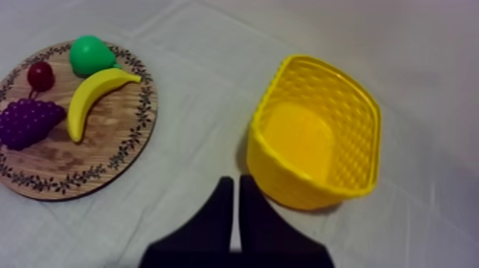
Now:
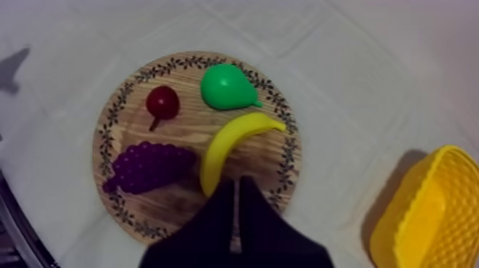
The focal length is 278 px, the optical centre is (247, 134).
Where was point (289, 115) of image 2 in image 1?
[144, 71]
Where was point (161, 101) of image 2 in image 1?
[38, 70]
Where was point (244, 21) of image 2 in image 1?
[111, 18]
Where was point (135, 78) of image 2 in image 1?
[22, 65]
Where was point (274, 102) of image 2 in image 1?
[131, 64]
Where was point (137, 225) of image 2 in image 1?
[14, 176]
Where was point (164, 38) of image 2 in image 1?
[47, 37]
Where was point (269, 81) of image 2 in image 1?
[127, 51]
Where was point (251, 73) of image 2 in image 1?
[112, 47]
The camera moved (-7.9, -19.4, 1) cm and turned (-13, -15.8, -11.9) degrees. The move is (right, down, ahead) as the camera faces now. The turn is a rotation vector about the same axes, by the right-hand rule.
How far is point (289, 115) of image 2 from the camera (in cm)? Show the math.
In image 1: (144, 71)
Lens distortion: too large to triangulate
Estimated depth ≈ 40.8 cm
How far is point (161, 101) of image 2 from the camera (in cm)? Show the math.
In image 1: (38, 70)
Lens distortion: too large to triangulate
Estimated depth ≈ 35.9 cm
